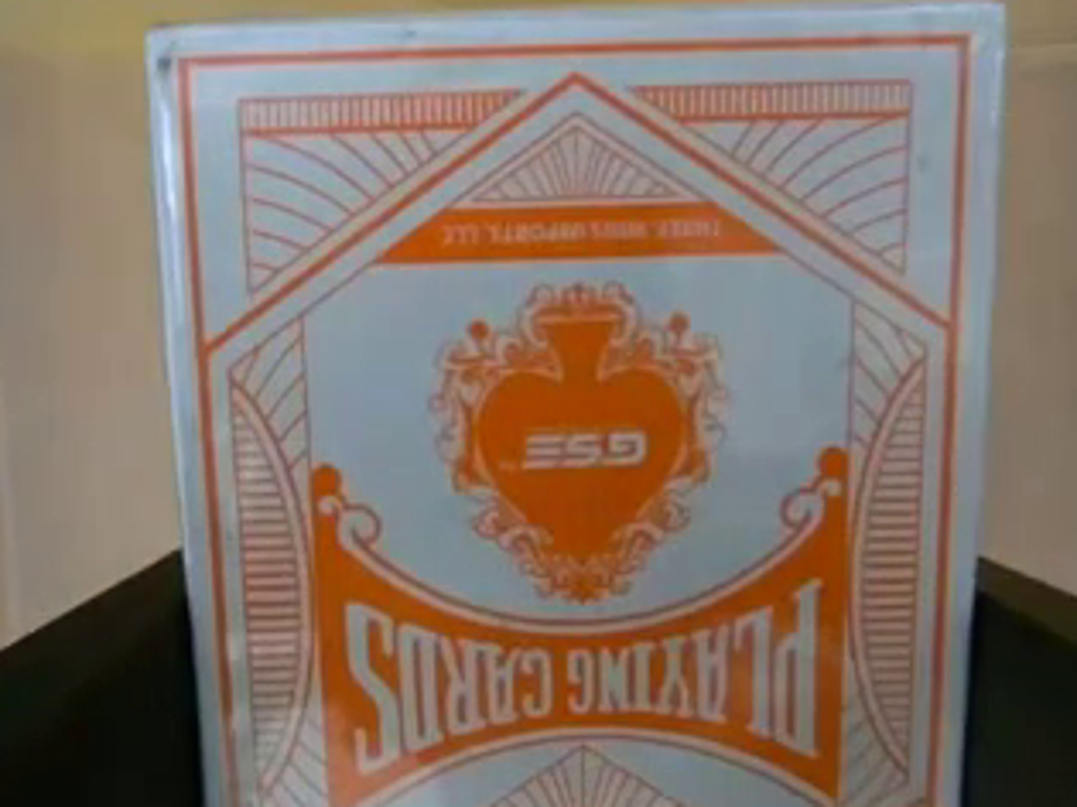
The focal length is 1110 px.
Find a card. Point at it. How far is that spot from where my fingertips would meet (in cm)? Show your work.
Where the fingertips would meet: pixel (581, 604), depth ≈ 11.0 cm
Card: pixel (582, 244), depth ≈ 8.8 cm
Ahead = object depth − fingertip depth = 8.8 − 11.0 = -2.2 cm
Right of the fingertips ≈ -0.2 cm
Down from the fingertips ≈ -3.2 cm
Distance = √(ahead² + right² + down²) = √((-2.2)² + (-0.2)² + (-3.2)²) = 3.9 cm
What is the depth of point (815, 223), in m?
0.088
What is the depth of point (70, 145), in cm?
17.5
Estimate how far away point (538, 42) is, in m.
0.086
